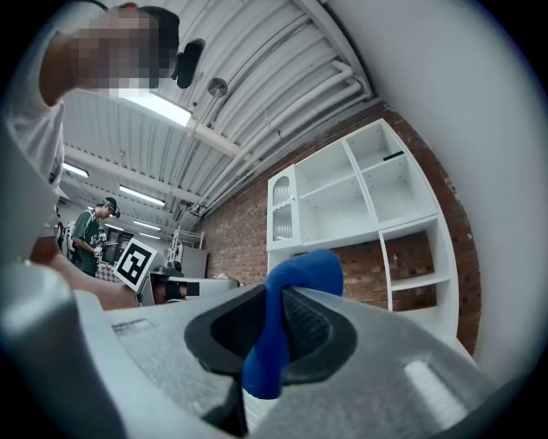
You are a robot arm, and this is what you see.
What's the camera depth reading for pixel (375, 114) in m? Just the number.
0.89

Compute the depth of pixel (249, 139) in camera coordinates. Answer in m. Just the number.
1.74

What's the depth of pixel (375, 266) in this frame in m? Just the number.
0.68

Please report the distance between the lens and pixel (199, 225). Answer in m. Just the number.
3.67

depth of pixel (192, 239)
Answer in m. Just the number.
3.11

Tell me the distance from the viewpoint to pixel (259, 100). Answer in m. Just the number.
1.28

